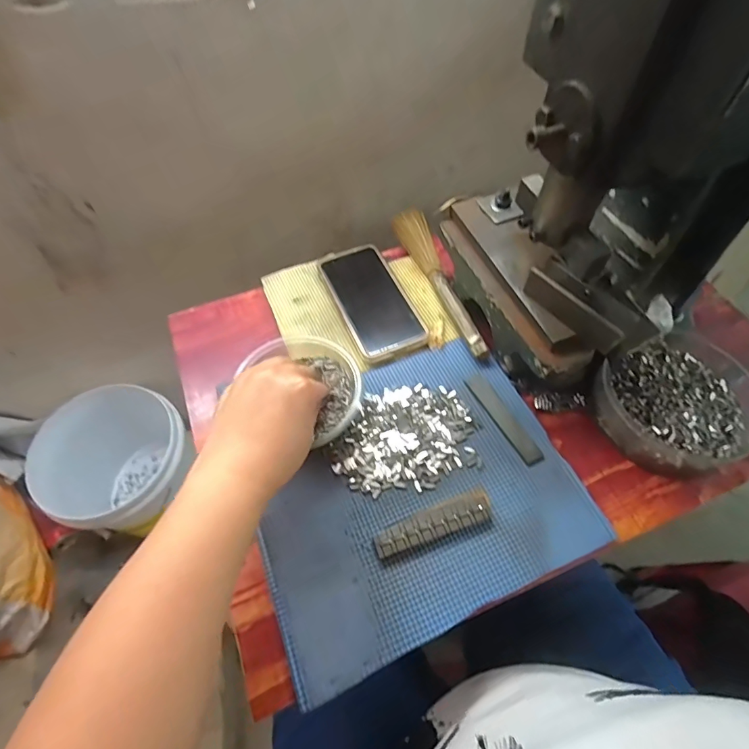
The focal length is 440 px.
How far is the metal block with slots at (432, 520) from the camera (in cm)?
36.6
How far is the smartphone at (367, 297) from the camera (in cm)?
48.9
